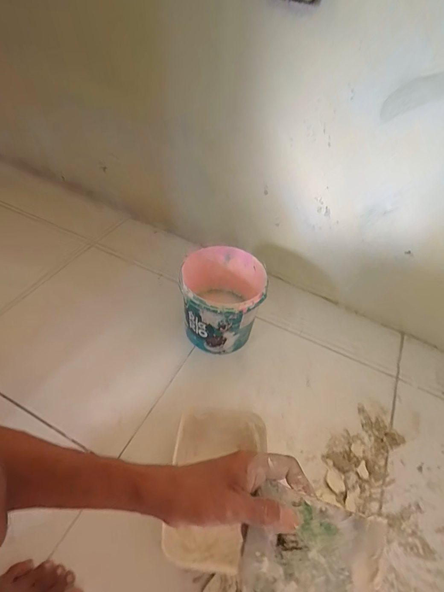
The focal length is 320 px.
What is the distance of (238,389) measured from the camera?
0.618 meters

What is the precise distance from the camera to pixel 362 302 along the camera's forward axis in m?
0.763

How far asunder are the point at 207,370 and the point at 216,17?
556 mm

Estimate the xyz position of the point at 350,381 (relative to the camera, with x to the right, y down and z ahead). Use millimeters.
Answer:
(263, 174, 657)

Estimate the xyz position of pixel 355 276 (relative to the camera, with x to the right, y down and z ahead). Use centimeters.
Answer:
(30.3, -4.4, 72.9)

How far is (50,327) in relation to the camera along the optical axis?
0.922 m

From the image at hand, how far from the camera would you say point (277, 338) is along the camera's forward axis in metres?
0.704

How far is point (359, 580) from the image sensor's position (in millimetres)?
248

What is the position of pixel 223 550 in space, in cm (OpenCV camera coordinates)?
(0.2, 35.3, 44.6)

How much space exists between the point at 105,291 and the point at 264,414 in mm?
541

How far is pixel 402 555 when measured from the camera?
46.9 cm

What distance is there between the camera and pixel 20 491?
11.45 inches

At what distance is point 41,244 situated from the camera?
3.897 ft

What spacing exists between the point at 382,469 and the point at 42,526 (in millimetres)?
535

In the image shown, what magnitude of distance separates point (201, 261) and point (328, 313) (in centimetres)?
34.0

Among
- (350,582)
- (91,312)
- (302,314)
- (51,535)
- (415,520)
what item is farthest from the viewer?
(91,312)

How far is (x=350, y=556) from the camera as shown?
25.7 centimetres

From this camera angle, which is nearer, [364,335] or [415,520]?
[415,520]

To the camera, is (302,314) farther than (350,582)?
Yes

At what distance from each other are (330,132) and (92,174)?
2.967 feet

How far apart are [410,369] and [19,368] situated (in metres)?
1.025

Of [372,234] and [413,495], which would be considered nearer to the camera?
[413,495]

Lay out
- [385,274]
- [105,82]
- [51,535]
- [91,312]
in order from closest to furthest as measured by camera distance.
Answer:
1. [51,535]
2. [105,82]
3. [385,274]
4. [91,312]
